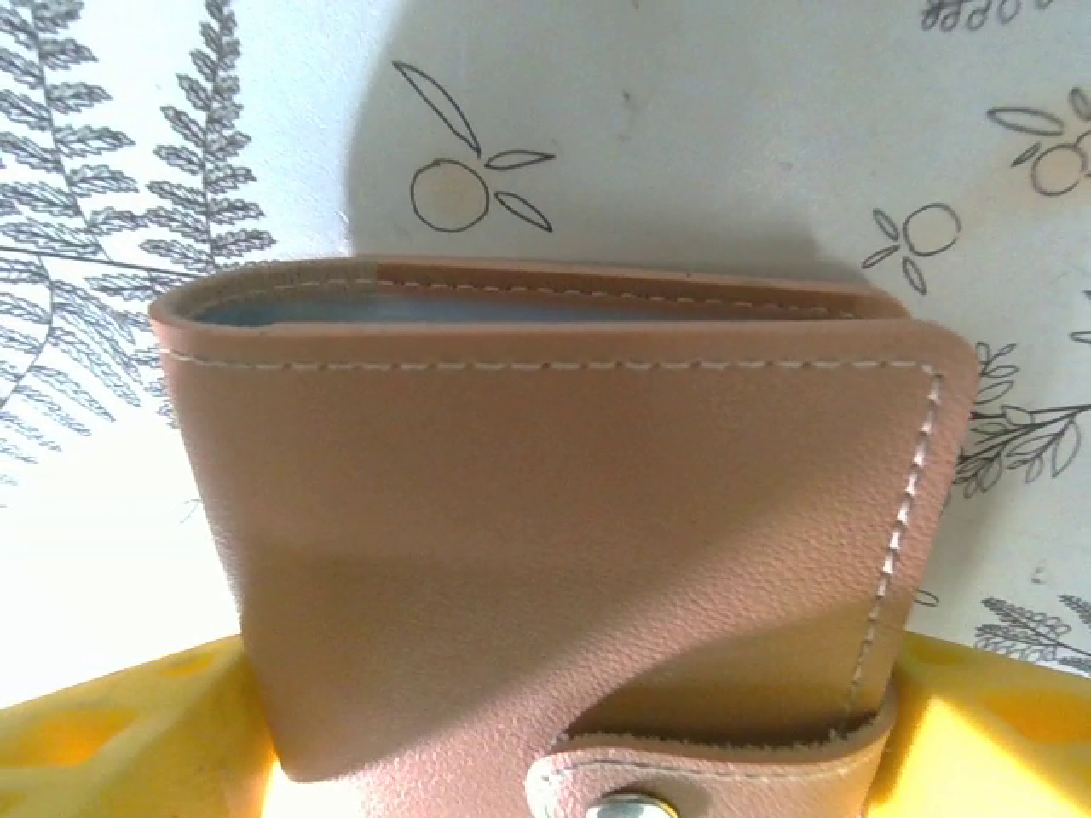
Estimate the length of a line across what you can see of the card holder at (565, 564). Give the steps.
Actual size ≈ 7.0 cm
Edges: (215, 537), (933, 537)
Size in pixels = 933 − 215 = 718 px
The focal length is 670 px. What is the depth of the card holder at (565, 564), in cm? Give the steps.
Depth = focal length × actual size ÷ size in pixels = 670 × 7.0 ÷ 718 = 6.5 cm
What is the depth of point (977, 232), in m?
0.07
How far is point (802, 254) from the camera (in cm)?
7.3
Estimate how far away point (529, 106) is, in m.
0.07
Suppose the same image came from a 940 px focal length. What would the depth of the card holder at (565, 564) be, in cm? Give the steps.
Depth = focal length × actual size ÷ size in pixels = 940 × 7.0 ÷ 718 = 9.2 cm
